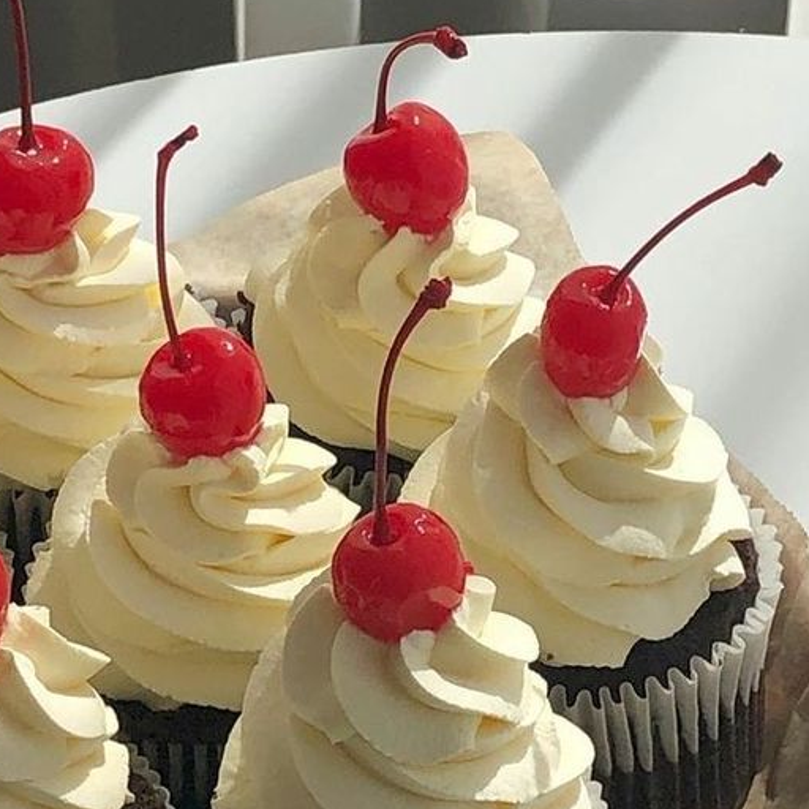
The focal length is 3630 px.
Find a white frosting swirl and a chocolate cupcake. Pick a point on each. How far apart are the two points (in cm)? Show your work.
White frosting swirl: pixel (400, 771), depth ≈ 59.5 cm
Chocolate cupcake: pixel (191, 544), depth ≈ 65.1 cm
Difference in the image plane ≈ 5.1 cm
Depth difference = 65.1 − 59.5 = 5.6 cm
Total distance = √(difference in the image plane² + depth difference²) = √(5.1² + 5.6²) = 7.6 cm
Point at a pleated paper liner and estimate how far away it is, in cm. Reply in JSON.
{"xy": [683, 732], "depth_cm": 67.4}
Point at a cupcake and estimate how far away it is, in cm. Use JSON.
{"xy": [620, 555], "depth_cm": 64.9}
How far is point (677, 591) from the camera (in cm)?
65.9
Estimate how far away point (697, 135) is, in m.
0.862
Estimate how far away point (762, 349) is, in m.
0.795
